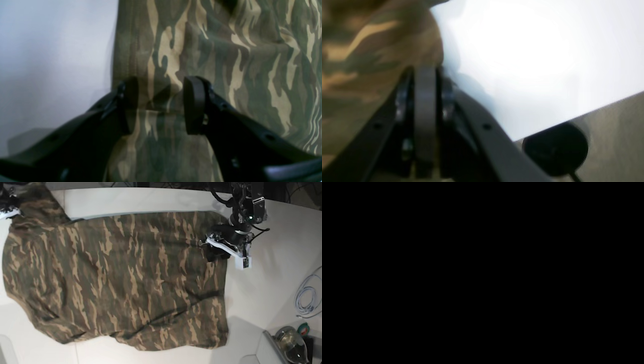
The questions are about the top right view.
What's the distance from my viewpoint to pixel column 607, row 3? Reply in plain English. The depth of pixel column 607, row 3 is 0.132 m.
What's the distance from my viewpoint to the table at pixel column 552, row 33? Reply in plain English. The depth of the table at pixel column 552, row 33 is 0.133 m.
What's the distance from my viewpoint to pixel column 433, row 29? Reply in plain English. The depth of pixel column 433, row 29 is 0.127 m.
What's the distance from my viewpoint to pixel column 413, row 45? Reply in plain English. The depth of pixel column 413, row 45 is 0.129 m.
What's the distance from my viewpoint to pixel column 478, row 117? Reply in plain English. The depth of pixel column 478, row 117 is 0.087 m.
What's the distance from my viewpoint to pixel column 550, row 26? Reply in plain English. The depth of pixel column 550, row 26 is 0.132 m.
